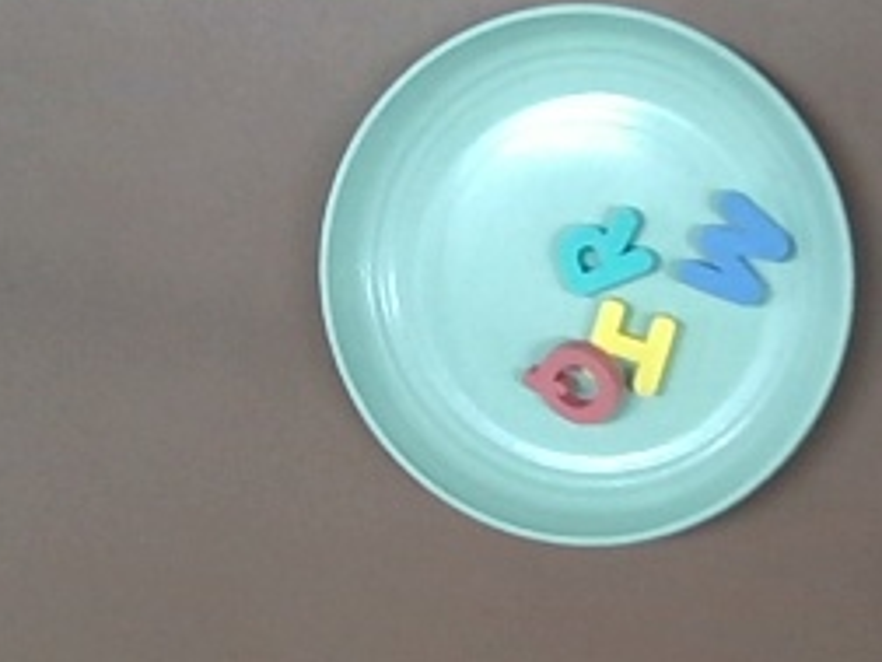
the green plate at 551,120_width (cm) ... 19.9
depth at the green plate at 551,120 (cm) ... 51.1
